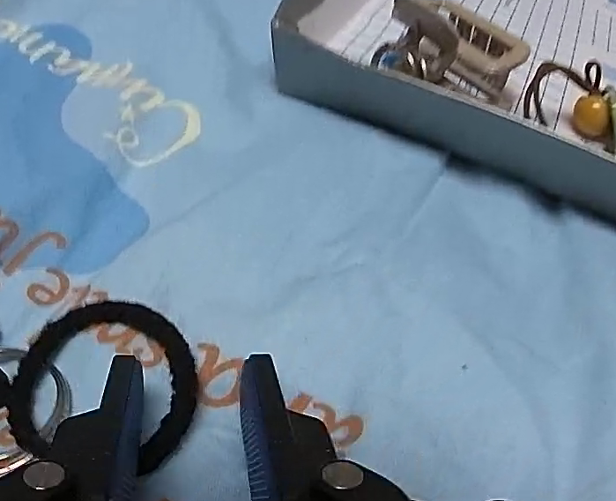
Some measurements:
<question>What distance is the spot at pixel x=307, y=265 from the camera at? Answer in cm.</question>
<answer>16.4 cm.</answer>
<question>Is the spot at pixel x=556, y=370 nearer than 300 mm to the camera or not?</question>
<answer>Yes.</answer>
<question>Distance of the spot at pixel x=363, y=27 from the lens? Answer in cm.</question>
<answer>27.0 cm.</answer>
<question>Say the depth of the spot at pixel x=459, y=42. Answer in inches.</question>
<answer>8.0 in.</answer>
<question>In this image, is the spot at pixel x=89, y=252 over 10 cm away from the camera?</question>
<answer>Yes.</answer>
